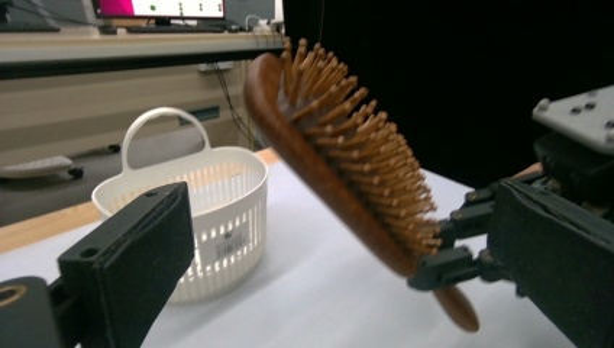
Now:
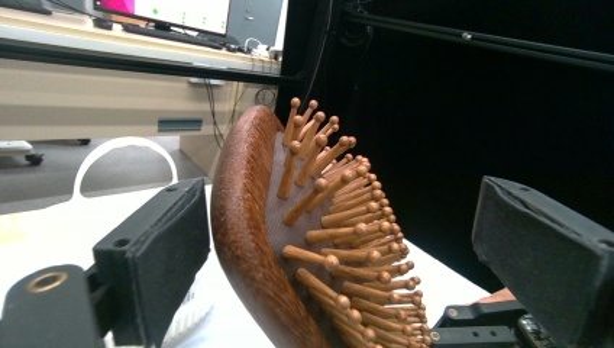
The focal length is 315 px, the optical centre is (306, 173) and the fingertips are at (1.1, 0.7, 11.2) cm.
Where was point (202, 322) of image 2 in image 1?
[258, 266]
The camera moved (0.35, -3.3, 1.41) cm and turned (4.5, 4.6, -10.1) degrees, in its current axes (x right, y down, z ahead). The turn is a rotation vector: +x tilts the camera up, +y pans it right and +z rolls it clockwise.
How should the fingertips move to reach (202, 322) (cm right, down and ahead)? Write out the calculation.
Match in image 1: (258, 266)
Lens distortion: small
Without the rotation = (258, 266) rotated by (-4.5, -4.6, 10.1) degrees = (212, 283)
Shift in y = 283 − 322 = -39 px
Pixels from centre = 283 − 173 = 110 px
Depth = (focal length × move down − pixels from centre × move ahead) / shift = (315 × (-3.3) − 110 × 1.41) / (-39) = (-1039.5 − 155.1) / (-39) = -1194.6 / (-39) = 30.6 cm
Right of the camera ≈ -10.2 cm
Down from the camera ≈ 14.6 cm
Offset = (right, down, depth) − fingertips = (-10.2, 14.6, 30.6) − (1.1, 0.7, 11.2) = (-11.3, 13.9, 19.4) cm
Would the fingertips close on that exact spot? no
